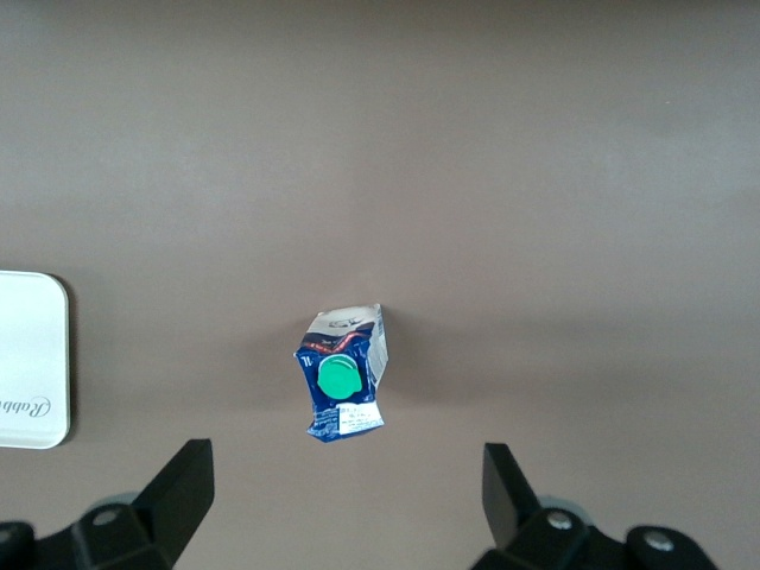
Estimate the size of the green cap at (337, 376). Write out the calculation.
True size ≈ 3.5 cm
Edges: (331, 355), (344, 398)
Size in pixels = √((344 − 331)² + (398 − 355)²) = 45 px
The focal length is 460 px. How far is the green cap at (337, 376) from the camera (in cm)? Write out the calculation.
Distance from the camera = focal length × true size / size in pixels = 460 × 3.5 / 45 = 35.8 cm
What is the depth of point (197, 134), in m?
0.525
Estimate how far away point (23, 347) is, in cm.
55.4
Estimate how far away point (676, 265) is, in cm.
53.3
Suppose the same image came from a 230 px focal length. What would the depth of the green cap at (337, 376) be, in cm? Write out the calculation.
Distance from the camera = focal length × true size / size in pixels = 230 × 3.5 / 45 = 17.9 cm
